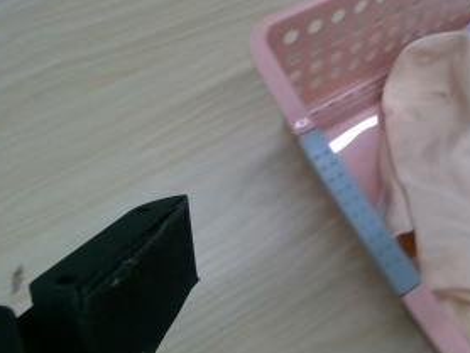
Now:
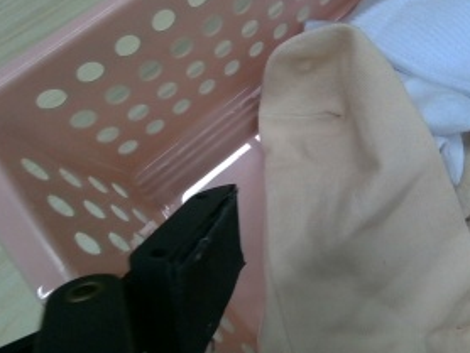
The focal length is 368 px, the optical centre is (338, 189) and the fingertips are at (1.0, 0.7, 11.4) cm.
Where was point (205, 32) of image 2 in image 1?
[372, 23]
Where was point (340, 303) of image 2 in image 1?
[446, 199]
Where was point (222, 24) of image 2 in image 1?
[382, 21]
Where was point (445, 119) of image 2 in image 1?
out of view
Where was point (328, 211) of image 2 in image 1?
[439, 146]
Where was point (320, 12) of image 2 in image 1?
[432, 32]
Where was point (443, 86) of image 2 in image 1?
out of view
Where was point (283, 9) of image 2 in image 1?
[414, 23]
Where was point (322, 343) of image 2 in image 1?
[434, 223]
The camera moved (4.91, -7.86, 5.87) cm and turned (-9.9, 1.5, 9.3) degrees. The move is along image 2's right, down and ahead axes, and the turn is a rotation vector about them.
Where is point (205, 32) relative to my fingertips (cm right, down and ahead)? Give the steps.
Same point in image 1: (372, 23)
Lens distortion: small
Corrected for the turn = (372, 23) rotated by (9.9, -1.5, -9.3) degrees = (330, -63)
Disparity in x = 330 - 205 = 125 px
Pixels from centre = 330 - 338 = -8 px
Depth = (focal length * move right - pixels from centre * move ahead) / disparity = (368 * 4.91 - (-8) * 5.87) / 125 = (1806.88 - (-46.96)) / 125 = 1853.84 / 125 = 14.8 cm
Right of the camera = (x - centre x) * depth / focal length = (205 - 338) * 14.8 / 368 = -5.3 cm
Down from the camera = (y - centre y) * depth / focal length = (32 - 189) * 14.8 / 368 = -6.3 cm
Offset = (right, down, depth) - fingertips = (-5.3, -6.3, 14.8) - (1.0, 0.7, 11.4) = (-6.3, -7.0, 3.4) cm
Between the fingers? no
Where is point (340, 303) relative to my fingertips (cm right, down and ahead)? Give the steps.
Same point in image 1: (446, 199)
Lens distortion: small
Corrected for the turn = (446, 199) rotated by (9.9, -1.5, -9.3) degrees = (432, 118)
Disparity in y = 118 - 303 = -185 px
Pixels from centre = 118 - 189 = -71 px
Depth = (focal length * move down - pixels from centre * move ahead) / disparity = (368 * (-7.86) - (-71) * 5.87) / (-185) = (-2892.48 - (-416.77)) / (-185) = -2475.71 / (-185) = 13.4 cm
Right of the camera = (x - centre x) * depth / focal length = (340 - 338) * 13.4 / 368 = 0.1 cm
Down from the camera = (y - centre y) * depth / focal length = (303 - 189) * 13.4 / 368 = 4.2 cm
Offset = (right, down, depth) - fingertips = (0.1, 4.2, 13.4) - (1.0, 0.7, 11.4) = (-0.9, 3.5, 2.0) cm
Between the fingers? no
